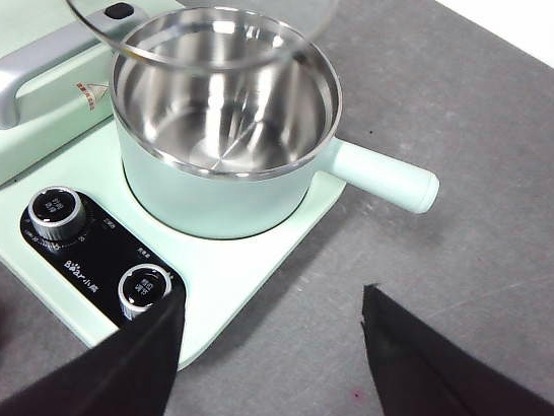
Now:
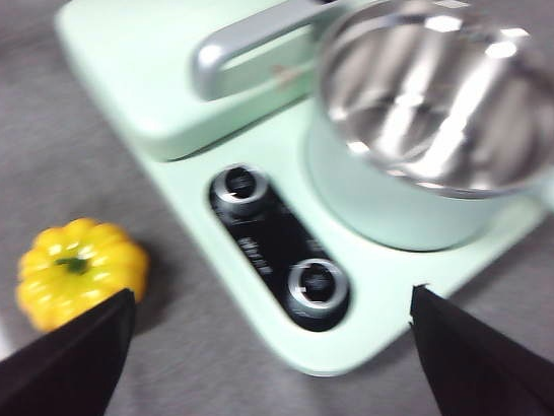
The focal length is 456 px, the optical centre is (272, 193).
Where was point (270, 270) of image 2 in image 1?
[96, 287]
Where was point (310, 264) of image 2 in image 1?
[133, 271]
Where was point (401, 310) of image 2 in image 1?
[233, 295]
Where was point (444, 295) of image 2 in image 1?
[270, 272]
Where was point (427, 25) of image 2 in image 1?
[212, 34]
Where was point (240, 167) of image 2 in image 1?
[52, 190]
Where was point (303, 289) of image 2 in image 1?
[132, 297]
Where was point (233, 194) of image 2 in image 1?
[48, 219]
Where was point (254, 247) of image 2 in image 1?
[76, 268]
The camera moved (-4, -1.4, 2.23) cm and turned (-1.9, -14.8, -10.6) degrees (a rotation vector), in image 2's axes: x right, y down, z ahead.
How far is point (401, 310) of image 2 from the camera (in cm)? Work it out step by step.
Same point in image 1: (233, 295)
Lens distortion: small
Without the rotation = (233, 295) rotated by (1.9, 14.8, 10.6) degrees = (334, 282)
Shift in x = 334 - 401 = -67 px
Pixels from centre = 334 - 272 = 62 px
Depth = (focal length · move right - pixels from centre · move ahead) / shift = (456 · (-4) - 62 · 2.23) / (-67) = (-1824 - 138.26) / (-67) = -1962.26 / (-67) = 29.3 cm
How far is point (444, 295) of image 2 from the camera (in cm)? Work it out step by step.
Same point in image 1: (270, 272)
Lens distortion: small
Without the rotation = (270, 272) rotated by (1.9, 14.8, 10.6) degrees = (376, 268)
Shift in x = 376 - 444 = -68 px
Pixels from centre = 376 - 272 = 104 px
Depth = (focal length · move right - pixels from centre · move ahead) / shift = (456 · (-4) - 104 · 2.23) / (-68) = (-1824 - 231.92) / (-68) = -2055.92 / (-68) = 30.2 cm
